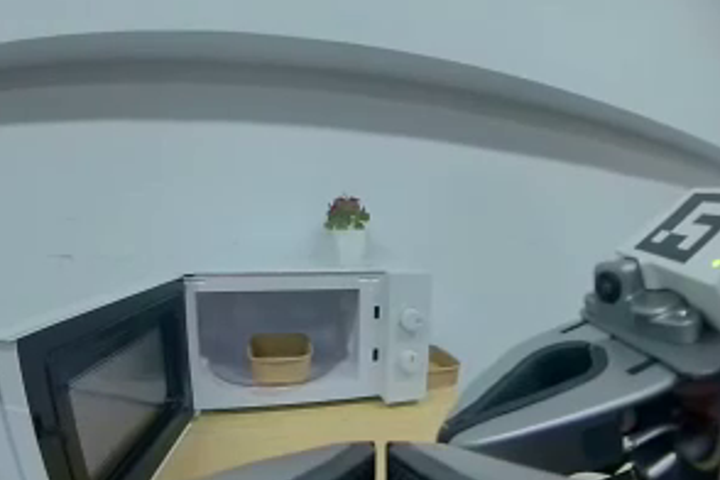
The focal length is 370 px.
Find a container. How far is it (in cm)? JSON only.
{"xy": [275, 371], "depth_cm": 62.2}
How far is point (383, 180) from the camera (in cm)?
97.5
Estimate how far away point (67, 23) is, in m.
0.612
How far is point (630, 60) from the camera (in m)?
0.996
